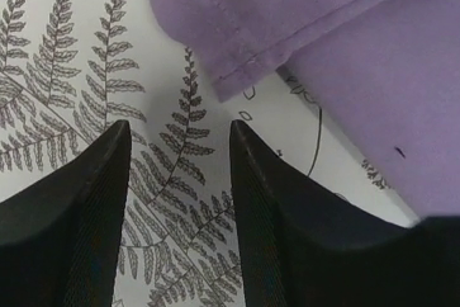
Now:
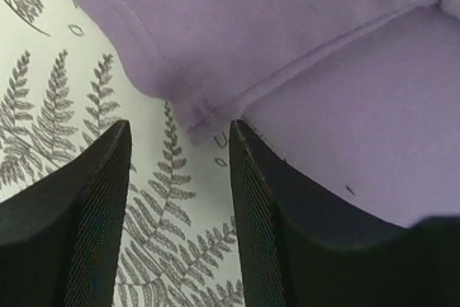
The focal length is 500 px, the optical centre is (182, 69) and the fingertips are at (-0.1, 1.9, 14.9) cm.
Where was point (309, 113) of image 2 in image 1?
[364, 61]
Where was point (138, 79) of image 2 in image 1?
[162, 16]
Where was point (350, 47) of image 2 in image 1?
out of view
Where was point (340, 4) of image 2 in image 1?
out of view
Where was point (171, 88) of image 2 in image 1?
[204, 27]
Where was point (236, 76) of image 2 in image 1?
[285, 15]
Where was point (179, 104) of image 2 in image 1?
[209, 48]
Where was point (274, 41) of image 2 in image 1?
out of view
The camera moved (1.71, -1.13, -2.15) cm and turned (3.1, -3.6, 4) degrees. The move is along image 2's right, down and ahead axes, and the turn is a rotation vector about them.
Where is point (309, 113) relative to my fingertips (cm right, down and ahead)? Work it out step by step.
Match in image 1: (364, 61)
Lens distortion: small
With the camera's turn undone = (364, 61) rotated by (-3.1, 3.6, -4) degrees = (400, 74)
Shift in x = 400 − 309 = 91 px
Pixels from centre = 400 − 182 = 218 px
Depth = (focal length × move right − pixels from centre × move ahead) ÷ shift = (500 × 1.71 − 218 × (-2.15)) ÷ 91 = (855 − (-468.7)) ÷ 91 = 1323.7 ÷ 91 = 14.5 cm
Right of the camera = (x − centre x) × depth ÷ focal length = (309 − 182) × 14.5 ÷ 500 = 3.7 cm
Down from the camera = (y − centre y) × depth ÷ focal length = (113 − 69) × 14.5 ÷ 500 = 1.3 cm
Offset = (right, down, depth) − fingertips = (3.7, 1.3, 14.5) − (-0.1, 1.9, 14.9) = (3.8, -0.6, -0.4) cm
Would closing now pinch that exact spot? maybe
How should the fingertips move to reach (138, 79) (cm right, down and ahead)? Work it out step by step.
Match in image 1: (162, 16)
Lens distortion: small
With the camera's turn undone = (162, 16) rotated by (-3.1, 3.6, -4) degrees = (191, 44)
Shift in x = 191 − 138 = 53 px
Pixels from centre = 191 − 182 = 9 px
Depth = (focal length × move right − pixels from centre × move ahead) ÷ shift = (500 × 1.71 − 9 × (-2.15)) ÷ 53 = (855 − (-19.35)) ÷ 53 = 874.35 ÷ 53 = 16.5 cm
Right of the camera = (x − centre x) × depth ÷ focal length = (138 − 182) × 16.5 ÷ 500 = -1.5 cm
Down from the camera = (y − centre y) × depth ÷ focal length = (79 − 69) × 16.5 ÷ 500 = 0.3 cm
Offset = (right, down, depth) − fingertips = (-1.5, 0.3, 16.5) − (-0.1, 1.9, 14.9) = (-1.4, -1.6, 1.6) cm
Would closing now pinch that exact spot? no
